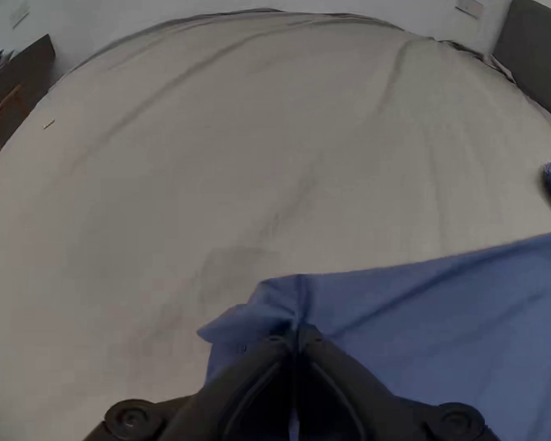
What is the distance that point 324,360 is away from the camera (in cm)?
7.2

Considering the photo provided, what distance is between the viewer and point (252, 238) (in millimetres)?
154

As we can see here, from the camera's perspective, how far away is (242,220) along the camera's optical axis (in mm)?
161

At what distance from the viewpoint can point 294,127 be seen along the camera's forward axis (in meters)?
0.217

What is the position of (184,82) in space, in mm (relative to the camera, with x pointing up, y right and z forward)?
(205, -139, 291)

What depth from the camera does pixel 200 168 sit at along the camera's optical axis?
190mm

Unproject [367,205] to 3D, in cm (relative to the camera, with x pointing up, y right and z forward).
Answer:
(1.2, 7.0, 16.6)

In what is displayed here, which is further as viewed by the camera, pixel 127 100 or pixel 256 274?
pixel 127 100

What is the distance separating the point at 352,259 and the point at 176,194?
14.1 centimetres

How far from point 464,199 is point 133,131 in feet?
1.184

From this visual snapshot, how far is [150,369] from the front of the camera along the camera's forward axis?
0.108 meters

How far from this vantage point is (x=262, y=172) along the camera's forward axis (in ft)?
0.606

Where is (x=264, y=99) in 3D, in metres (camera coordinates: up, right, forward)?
(0.141, -0.014, 0.248)

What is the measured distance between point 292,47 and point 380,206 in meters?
0.382

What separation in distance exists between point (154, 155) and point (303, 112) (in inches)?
6.32

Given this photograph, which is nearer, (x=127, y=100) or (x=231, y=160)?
(x=231, y=160)

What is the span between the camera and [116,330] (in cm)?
11.9

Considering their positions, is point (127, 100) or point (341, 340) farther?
point (127, 100)

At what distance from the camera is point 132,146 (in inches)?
8.40

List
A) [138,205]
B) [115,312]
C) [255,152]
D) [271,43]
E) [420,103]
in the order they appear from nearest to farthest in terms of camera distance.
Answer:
[115,312]
[138,205]
[255,152]
[420,103]
[271,43]

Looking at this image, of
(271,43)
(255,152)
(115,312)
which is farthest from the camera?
(271,43)

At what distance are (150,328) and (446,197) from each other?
25.4 centimetres

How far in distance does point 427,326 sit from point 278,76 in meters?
0.333
